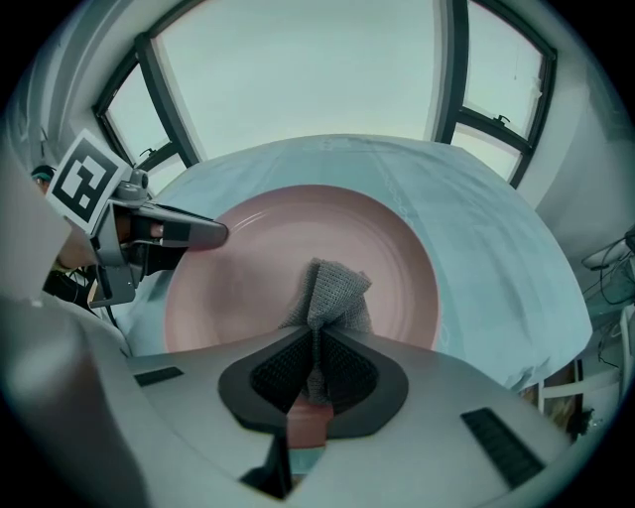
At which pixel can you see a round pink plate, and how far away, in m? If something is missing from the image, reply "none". (x=299, y=260), 0.162 m
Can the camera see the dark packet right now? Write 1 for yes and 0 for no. 0
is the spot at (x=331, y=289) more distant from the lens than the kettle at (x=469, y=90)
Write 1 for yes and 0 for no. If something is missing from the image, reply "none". none
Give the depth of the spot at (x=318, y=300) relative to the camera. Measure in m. 0.107
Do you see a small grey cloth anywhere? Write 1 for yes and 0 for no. 1
